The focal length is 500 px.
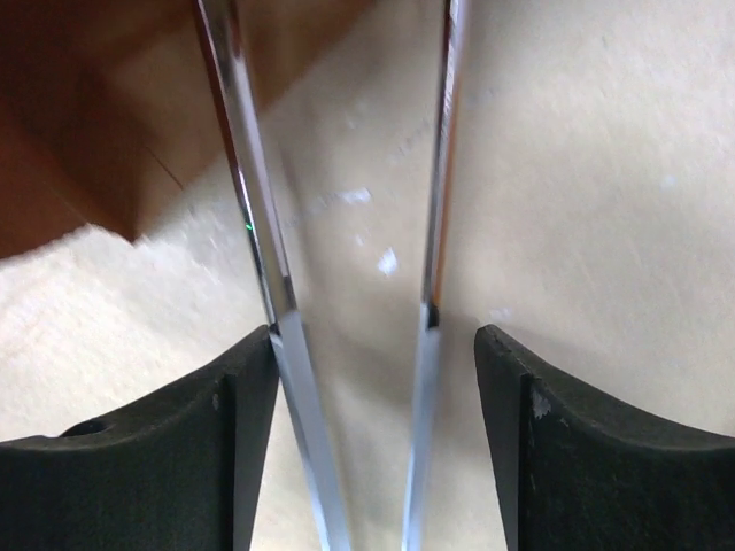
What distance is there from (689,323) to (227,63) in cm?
15.2

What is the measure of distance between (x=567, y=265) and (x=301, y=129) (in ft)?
0.282

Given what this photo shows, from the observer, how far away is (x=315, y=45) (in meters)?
0.135

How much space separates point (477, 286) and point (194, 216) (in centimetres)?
8.7

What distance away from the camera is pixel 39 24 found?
13.9 centimetres

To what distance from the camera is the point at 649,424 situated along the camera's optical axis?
7.5 cm

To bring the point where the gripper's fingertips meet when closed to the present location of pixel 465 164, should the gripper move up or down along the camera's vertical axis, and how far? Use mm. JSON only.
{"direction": "up", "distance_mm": 49}

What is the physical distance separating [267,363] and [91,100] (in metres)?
0.092

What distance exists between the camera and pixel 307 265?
0.151m

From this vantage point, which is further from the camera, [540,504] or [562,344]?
[562,344]

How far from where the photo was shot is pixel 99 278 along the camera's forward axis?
16.0cm

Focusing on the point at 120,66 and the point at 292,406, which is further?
the point at 292,406

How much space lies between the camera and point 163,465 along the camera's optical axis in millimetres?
70

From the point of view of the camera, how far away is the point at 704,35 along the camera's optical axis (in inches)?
4.85

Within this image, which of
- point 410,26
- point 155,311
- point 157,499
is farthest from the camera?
point 155,311

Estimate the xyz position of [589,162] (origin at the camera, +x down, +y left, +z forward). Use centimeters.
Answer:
(-3.1, -6.1, 13.4)

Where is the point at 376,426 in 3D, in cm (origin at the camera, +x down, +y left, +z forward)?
(5.0, -0.3, 16.3)

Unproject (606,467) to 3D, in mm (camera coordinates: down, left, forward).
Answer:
(24, -30, 61)

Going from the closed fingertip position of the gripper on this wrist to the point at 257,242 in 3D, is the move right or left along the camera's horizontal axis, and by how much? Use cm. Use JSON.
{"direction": "left", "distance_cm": 3.6}

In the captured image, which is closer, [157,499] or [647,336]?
[157,499]

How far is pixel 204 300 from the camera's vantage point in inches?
6.21

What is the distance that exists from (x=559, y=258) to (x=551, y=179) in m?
0.023

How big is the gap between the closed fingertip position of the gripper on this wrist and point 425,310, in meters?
0.016

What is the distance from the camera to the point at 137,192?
151 mm

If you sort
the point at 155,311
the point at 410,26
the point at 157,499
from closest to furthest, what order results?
the point at 157,499, the point at 410,26, the point at 155,311

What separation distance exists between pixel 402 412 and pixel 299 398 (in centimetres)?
3.4

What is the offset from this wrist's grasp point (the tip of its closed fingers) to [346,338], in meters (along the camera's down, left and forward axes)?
(0.002, 0.010, 0.006)
